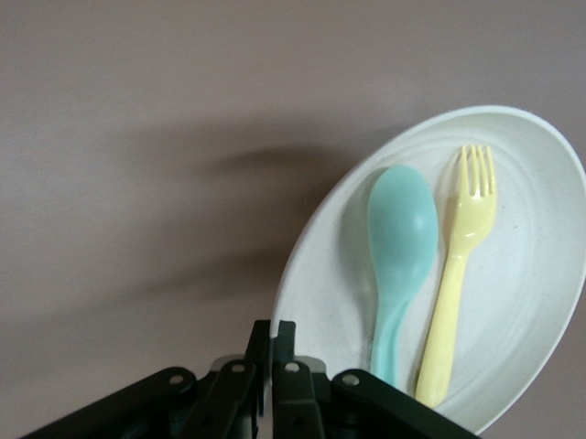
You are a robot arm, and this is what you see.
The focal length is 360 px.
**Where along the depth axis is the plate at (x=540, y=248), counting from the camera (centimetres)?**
21.0 centimetres

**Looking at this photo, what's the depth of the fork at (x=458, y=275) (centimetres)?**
19.3 centimetres

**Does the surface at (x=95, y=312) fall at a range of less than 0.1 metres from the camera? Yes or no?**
no

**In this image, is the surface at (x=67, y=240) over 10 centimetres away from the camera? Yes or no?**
yes

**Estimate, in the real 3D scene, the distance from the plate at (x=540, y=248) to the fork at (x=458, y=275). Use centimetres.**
6.2 centimetres

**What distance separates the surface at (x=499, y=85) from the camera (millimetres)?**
255 millimetres

